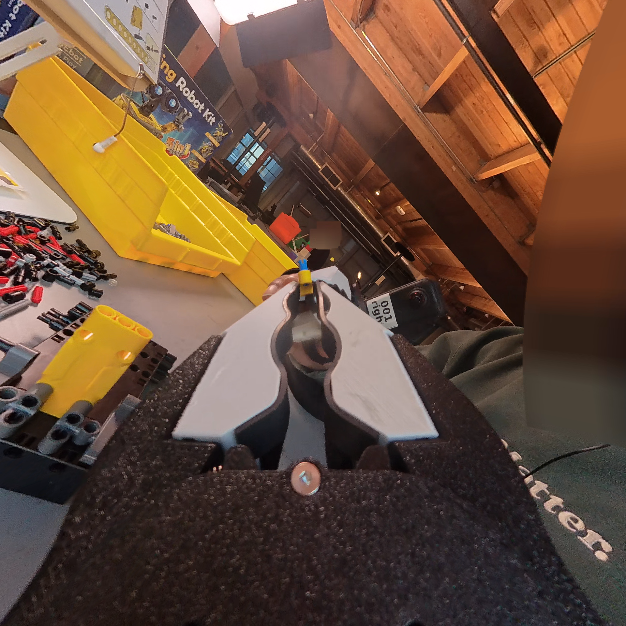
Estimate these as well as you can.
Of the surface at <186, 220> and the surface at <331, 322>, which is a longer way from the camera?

the surface at <186, 220>

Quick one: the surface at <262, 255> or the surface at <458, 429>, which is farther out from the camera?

the surface at <262, 255>

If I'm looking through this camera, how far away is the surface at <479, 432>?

about 65 mm

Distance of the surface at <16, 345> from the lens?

about 114 mm

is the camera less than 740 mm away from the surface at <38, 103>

yes

